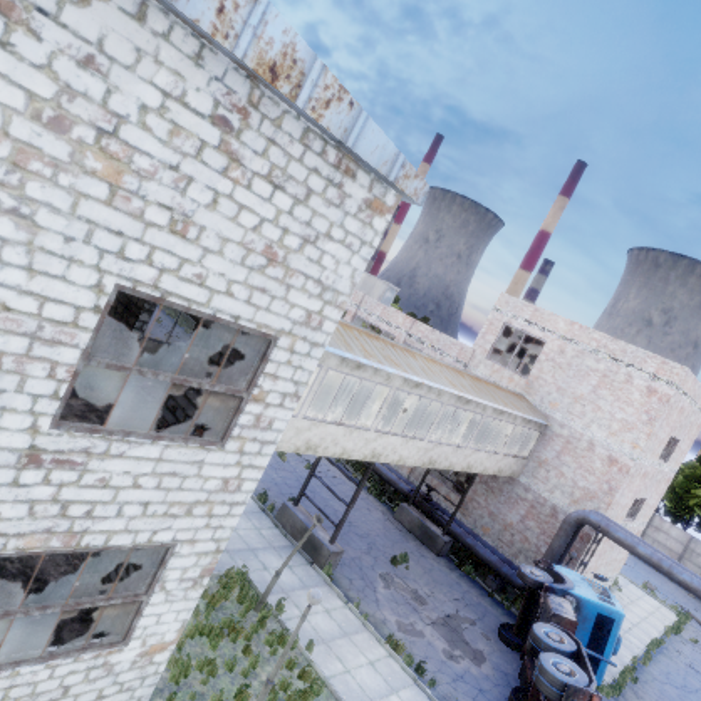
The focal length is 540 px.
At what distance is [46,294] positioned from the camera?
627 centimetres

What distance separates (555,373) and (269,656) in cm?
1862

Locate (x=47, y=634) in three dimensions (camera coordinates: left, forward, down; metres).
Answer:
(5.96, 10.79, 5.57)

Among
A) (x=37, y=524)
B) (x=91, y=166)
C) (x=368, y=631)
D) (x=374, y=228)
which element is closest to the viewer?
(x=91, y=166)

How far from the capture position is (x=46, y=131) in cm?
558

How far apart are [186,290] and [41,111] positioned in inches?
107

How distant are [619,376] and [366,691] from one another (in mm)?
17409

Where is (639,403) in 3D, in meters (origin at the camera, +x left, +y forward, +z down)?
(-12.75, 23.72, 2.27)

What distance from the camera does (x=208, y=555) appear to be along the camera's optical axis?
1003cm

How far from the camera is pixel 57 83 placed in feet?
17.9

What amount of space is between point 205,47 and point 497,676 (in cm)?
1942

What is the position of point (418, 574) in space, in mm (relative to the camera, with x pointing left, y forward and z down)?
(-2734, 21945, 8958)

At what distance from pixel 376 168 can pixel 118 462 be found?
5.90m

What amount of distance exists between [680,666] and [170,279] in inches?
1216

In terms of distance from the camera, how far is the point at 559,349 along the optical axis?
26405 mm

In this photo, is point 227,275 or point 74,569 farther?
point 74,569

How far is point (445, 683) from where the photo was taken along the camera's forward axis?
16190mm

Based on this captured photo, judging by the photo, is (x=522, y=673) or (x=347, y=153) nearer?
(x=347, y=153)

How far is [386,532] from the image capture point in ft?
80.2

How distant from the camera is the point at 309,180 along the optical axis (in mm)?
7991

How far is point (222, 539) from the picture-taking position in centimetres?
1008

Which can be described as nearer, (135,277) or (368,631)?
(135,277)

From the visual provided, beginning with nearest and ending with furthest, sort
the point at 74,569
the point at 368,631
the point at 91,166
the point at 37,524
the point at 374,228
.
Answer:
the point at 91,166, the point at 37,524, the point at 374,228, the point at 74,569, the point at 368,631
